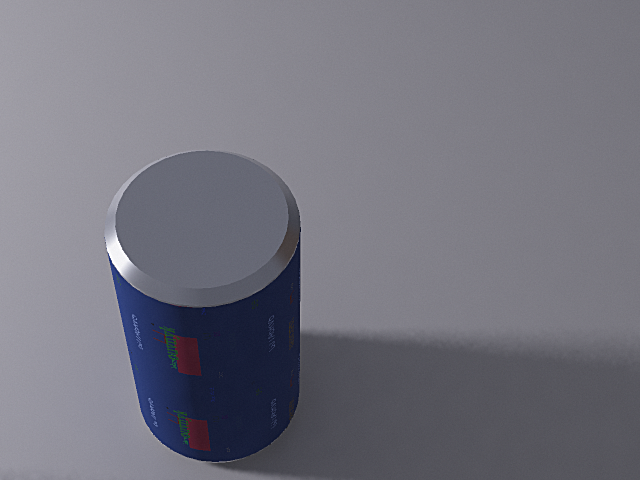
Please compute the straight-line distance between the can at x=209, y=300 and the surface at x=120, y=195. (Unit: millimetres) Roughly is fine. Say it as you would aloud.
Fifty-two millimetres.

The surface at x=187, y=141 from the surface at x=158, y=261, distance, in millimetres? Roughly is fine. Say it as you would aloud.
One hundred ninety-nine millimetres.

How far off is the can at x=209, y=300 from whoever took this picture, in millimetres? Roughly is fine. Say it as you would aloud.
Three hundred ninety-six millimetres.

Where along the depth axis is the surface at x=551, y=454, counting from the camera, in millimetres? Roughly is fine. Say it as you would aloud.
Four hundred ninety-seven millimetres.

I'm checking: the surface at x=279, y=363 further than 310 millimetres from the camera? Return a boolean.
True

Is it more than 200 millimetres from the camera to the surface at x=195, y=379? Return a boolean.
True

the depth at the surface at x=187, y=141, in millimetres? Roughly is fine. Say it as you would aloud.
Five hundred ninety-one millimetres.

